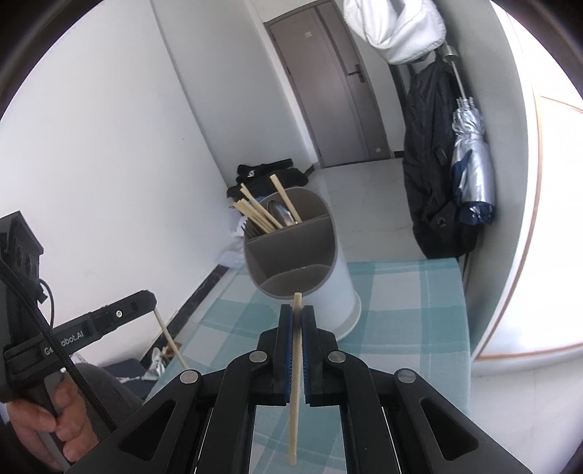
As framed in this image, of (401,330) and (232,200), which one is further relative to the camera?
(232,200)

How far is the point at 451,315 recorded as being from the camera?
23.5 centimetres

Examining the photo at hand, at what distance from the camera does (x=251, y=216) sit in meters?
0.27

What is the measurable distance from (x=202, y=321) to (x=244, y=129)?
160.7 cm

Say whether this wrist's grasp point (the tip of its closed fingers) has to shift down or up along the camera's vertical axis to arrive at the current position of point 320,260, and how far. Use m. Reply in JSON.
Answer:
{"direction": "up", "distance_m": 0.028}

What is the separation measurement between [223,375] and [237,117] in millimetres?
1825

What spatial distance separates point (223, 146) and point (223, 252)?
0.74 meters

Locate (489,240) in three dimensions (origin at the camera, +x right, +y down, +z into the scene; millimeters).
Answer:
(377, -26, 325)

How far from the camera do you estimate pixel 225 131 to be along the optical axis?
1.38 meters

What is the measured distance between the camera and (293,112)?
2.16 m

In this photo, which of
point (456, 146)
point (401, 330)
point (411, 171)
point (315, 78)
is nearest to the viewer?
point (401, 330)

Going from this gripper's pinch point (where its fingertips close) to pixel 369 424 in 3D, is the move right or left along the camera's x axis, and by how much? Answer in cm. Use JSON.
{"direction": "right", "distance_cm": 1.8}

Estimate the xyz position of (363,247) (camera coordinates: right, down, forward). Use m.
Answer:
(0.331, -0.032, 1.115)

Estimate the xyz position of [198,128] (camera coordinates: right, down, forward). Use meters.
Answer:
(-0.623, -0.775, 1.141)

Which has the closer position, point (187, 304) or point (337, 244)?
point (337, 244)

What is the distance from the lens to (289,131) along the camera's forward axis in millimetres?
2099

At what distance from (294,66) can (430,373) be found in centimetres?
272.1

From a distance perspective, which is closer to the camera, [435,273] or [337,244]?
[337,244]

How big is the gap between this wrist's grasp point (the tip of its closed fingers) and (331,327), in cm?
14.6

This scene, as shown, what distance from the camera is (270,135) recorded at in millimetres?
1840

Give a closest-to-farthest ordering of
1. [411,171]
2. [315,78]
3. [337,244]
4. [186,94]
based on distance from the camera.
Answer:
[337,244]
[411,171]
[186,94]
[315,78]

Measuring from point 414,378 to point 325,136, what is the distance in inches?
103.79

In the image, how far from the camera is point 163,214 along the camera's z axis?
3.290 ft

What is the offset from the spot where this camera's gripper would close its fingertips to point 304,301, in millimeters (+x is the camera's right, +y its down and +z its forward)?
(5, 13, 97)

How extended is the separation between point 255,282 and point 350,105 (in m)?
2.39

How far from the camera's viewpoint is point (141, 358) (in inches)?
33.02

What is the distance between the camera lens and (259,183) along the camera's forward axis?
127.1 cm
